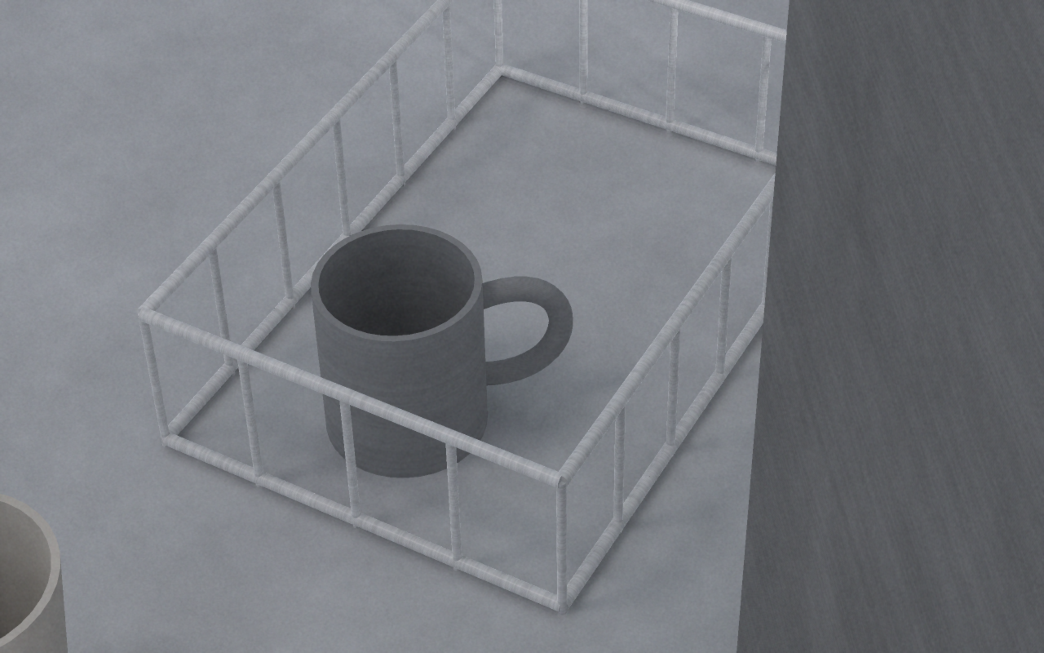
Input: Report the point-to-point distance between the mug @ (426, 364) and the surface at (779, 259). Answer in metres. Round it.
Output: 0.23 m
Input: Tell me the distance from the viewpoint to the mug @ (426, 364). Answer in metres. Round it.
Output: 0.86 m
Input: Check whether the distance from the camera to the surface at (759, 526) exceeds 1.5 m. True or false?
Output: False
